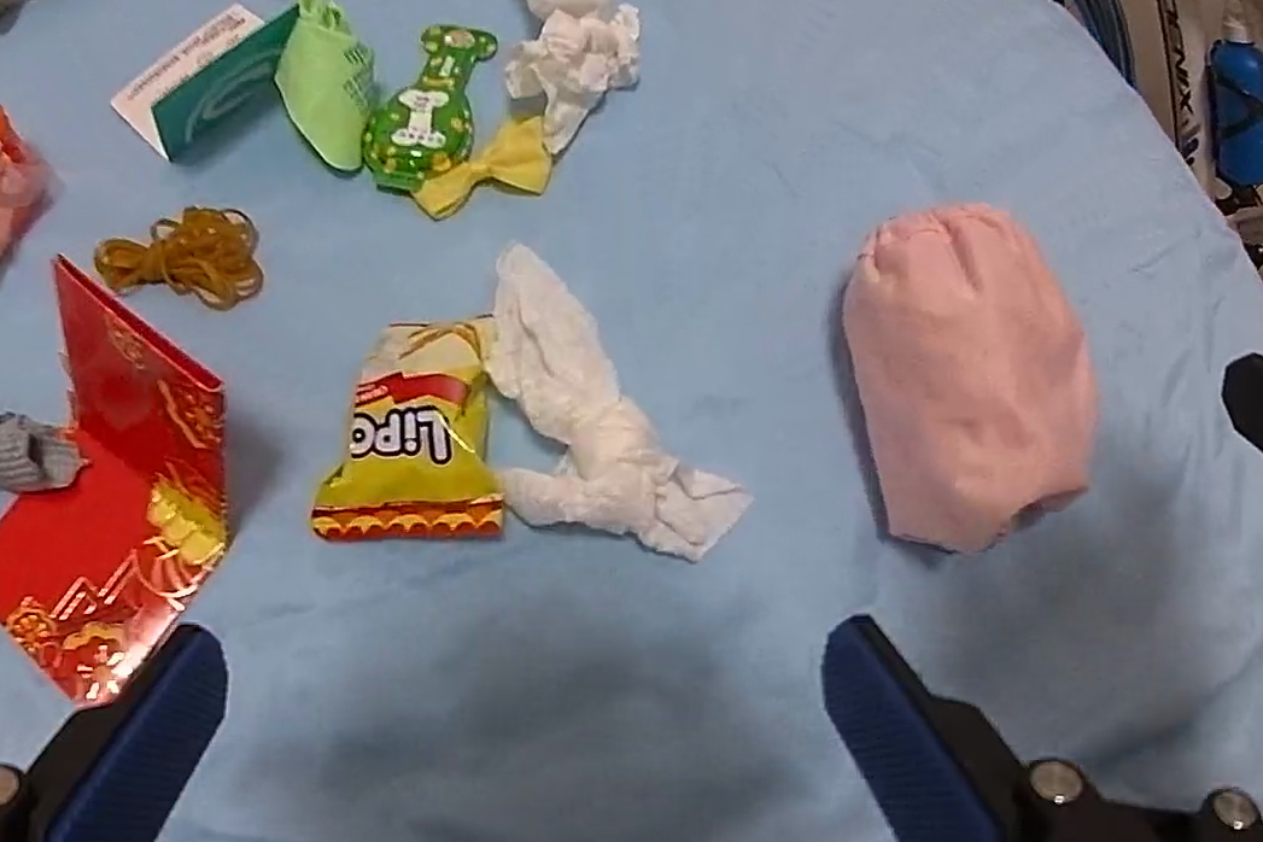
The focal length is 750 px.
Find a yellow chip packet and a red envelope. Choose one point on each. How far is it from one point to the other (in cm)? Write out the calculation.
Yellow chip packet: at (413, 475), depth: about 23.5 cm
Red envelope: at (85, 574), depth: about 23.5 cm
Offset across the image: about 13.2 cm
Depth offset = 23.5 - 23.5 = 0.0 cm
Distance = sqrt(offset across the image^2 + depth offset^2) = sqrt(13.2^2 + 0.0^2) = 13.2 cm
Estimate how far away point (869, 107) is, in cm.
31.1
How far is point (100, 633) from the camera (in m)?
0.227
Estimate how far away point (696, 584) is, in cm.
24.2
